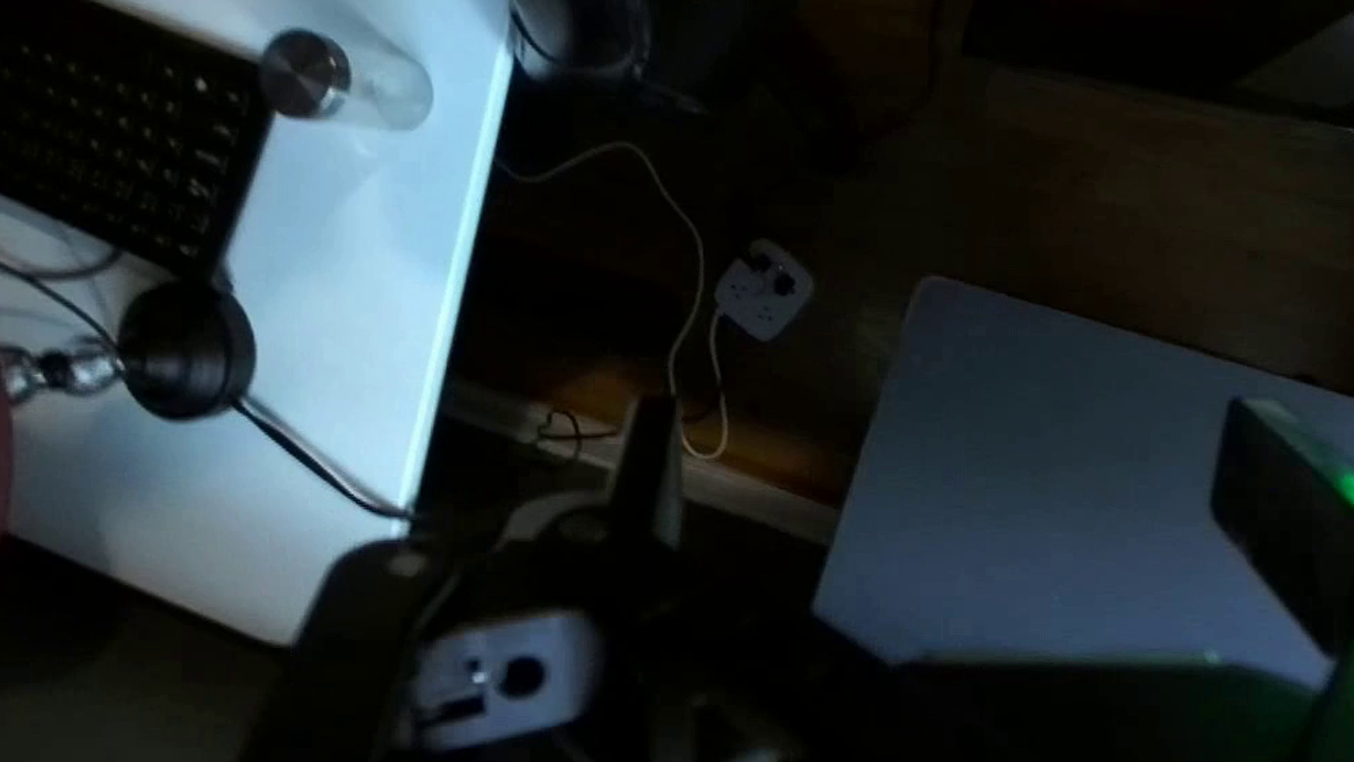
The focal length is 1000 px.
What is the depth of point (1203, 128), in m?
1.12
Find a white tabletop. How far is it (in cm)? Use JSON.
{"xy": [355, 285], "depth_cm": 56.3}
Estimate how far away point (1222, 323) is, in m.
1.13
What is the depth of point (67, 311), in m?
0.59
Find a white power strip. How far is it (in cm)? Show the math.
Position in the image: (766, 291)
Edges: (734, 323), (793, 256)
Span in pixels = √((793 − 734)² + (323 − 256)²) = 89 px
True span ≈ 11.2 cm
Depth = focal length × true span ÷ span in pixels = 1000 × 11.2 ÷ 89 = 125.8 cm
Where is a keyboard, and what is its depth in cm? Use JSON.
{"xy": [82, 121], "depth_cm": 56.8}
